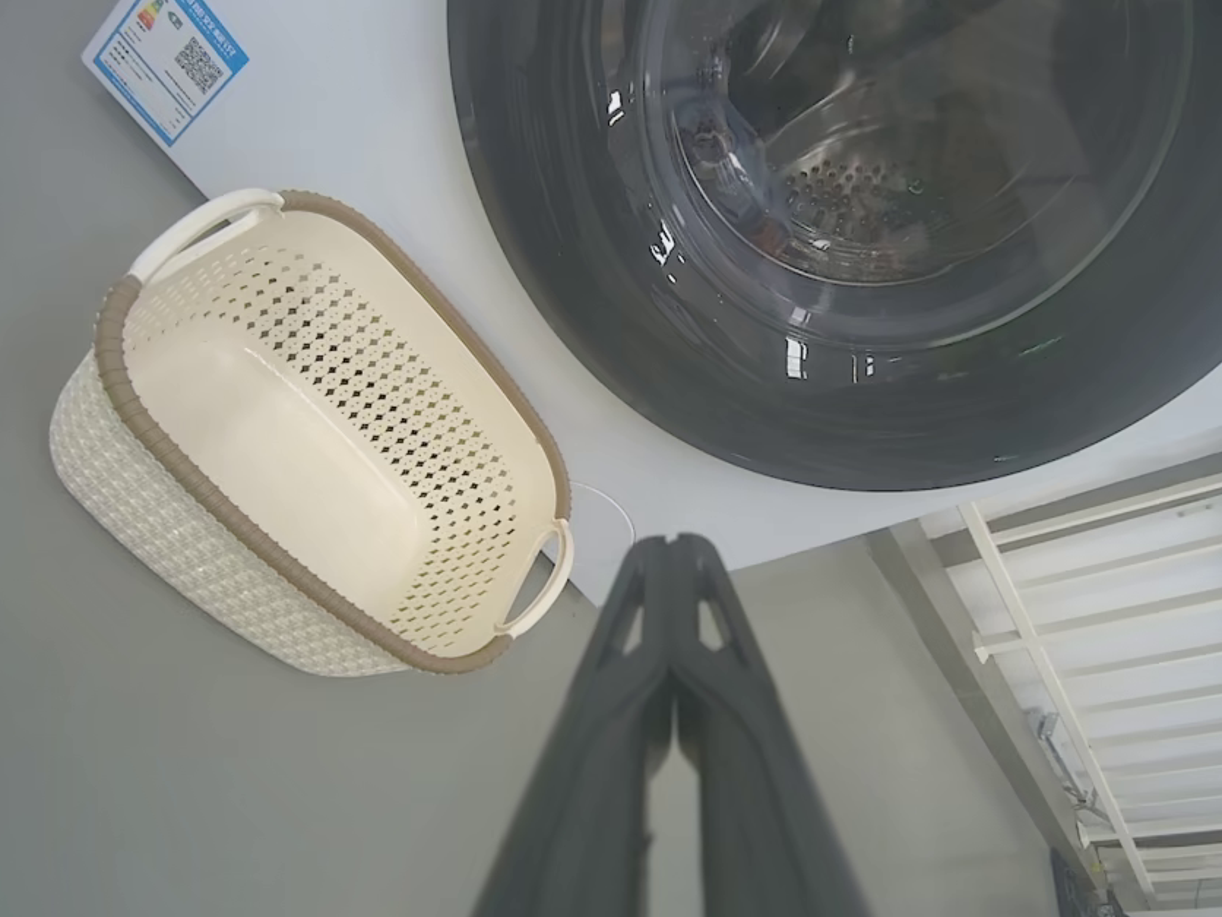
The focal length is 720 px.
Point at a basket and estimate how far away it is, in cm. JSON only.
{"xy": [304, 446], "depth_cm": 51.7}
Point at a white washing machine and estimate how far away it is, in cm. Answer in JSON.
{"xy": [908, 205], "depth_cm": 44.2}
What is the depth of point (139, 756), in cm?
36.6
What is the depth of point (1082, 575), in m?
1.598
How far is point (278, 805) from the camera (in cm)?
41.6
